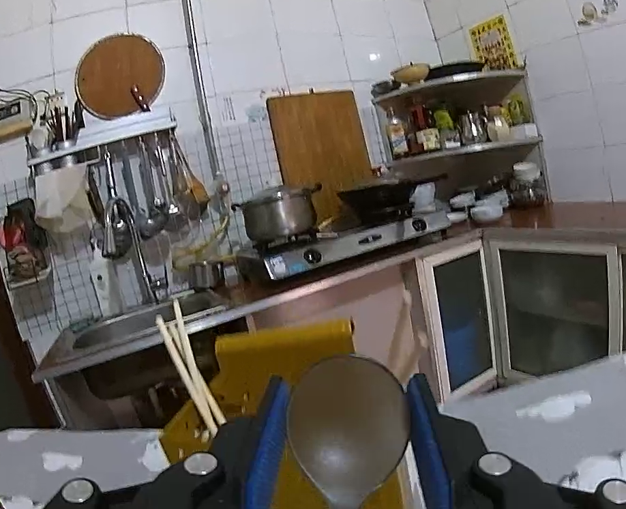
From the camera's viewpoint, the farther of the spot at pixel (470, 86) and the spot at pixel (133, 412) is the spot at pixel (470, 86).
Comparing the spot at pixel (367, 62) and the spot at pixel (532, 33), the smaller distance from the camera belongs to the spot at pixel (532, 33).
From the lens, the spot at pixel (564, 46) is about 4.6 ft away.
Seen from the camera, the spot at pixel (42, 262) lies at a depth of 4.3 ft.
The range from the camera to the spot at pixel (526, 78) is 5.4 ft.
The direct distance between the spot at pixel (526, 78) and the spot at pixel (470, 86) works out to 0.9 ft.
